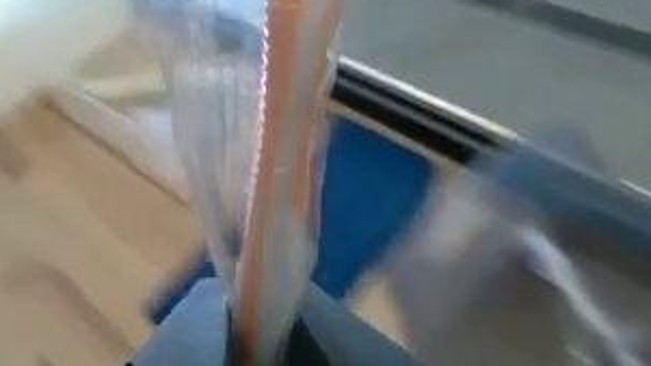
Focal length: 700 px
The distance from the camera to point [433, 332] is 0.397 m.
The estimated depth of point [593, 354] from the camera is 0.373 m.
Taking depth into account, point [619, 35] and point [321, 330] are 1.852 m apart.
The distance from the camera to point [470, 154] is 0.466 m.
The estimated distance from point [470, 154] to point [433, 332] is 0.125 m.
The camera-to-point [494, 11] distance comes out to 1.904 m.
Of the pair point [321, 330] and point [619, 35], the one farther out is point [619, 35].
